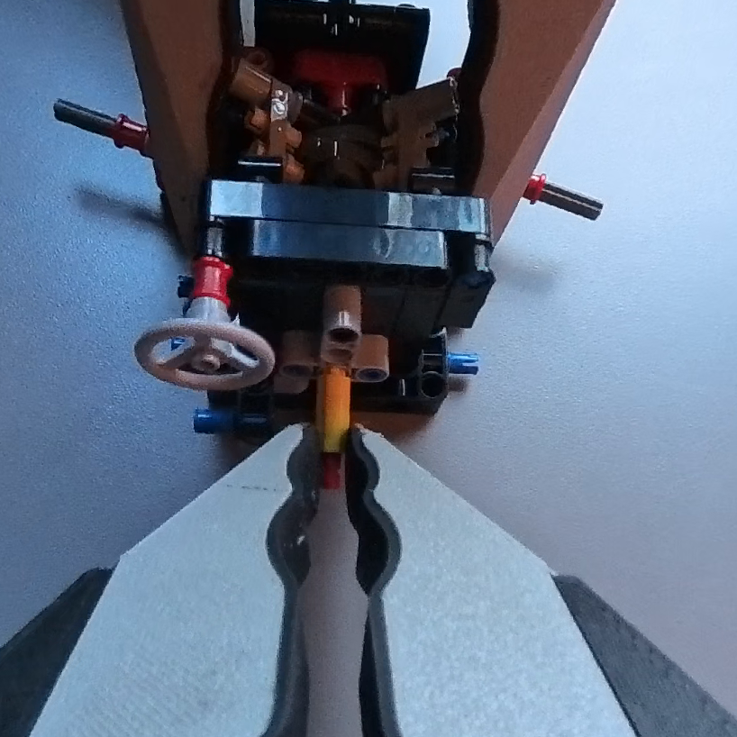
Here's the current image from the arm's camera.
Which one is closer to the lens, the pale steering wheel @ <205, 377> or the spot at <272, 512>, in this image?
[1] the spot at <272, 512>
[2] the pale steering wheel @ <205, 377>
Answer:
1
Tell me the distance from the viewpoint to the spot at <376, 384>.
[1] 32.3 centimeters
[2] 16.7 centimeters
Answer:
2
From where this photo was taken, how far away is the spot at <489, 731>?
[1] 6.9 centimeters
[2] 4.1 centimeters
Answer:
1
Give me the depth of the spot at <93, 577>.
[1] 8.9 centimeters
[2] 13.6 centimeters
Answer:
1
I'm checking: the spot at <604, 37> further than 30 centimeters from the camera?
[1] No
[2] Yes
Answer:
1
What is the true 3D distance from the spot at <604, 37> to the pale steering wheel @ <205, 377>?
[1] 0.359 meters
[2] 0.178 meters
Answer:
2
